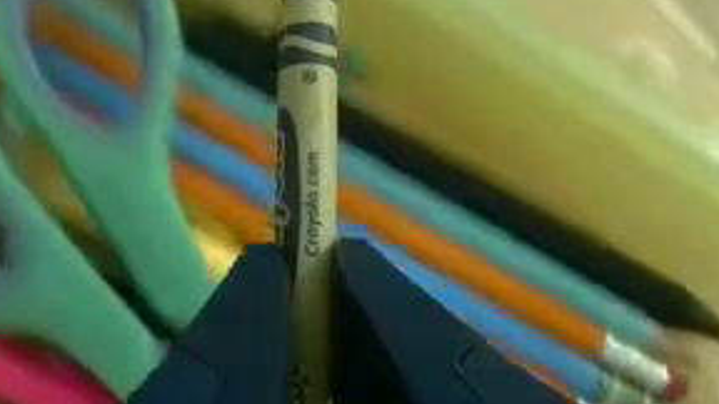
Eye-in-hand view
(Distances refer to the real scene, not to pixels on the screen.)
<question>how far away is the spot at pixel (533, 402) from the spot at pixel (136, 203)</question>
<answer>~4.0 inches</answer>
<question>Which one is closer up, the spot at pixel (403, 153) or the spot at pixel (498, 377)?</question>
<answer>the spot at pixel (498, 377)</answer>
<question>Would the spot at pixel (245, 71) be more than 4.7 inches from the camera in this shot? Answer yes or no.</question>
<answer>yes</answer>
<question>Nearer to camera: the spot at pixel (533, 402), or the spot at pixel (126, 110)?</question>
<answer>the spot at pixel (533, 402)</answer>
<question>Could you figure out which of the spot at pixel (310, 350) and the spot at pixel (136, 203) is farther away?</question>
<answer>the spot at pixel (136, 203)</answer>
<question>How far would I have to move to get from the spot at pixel (310, 350) to the spot at pixel (245, 71) in a straight line?</question>
<answer>~4.2 inches</answer>
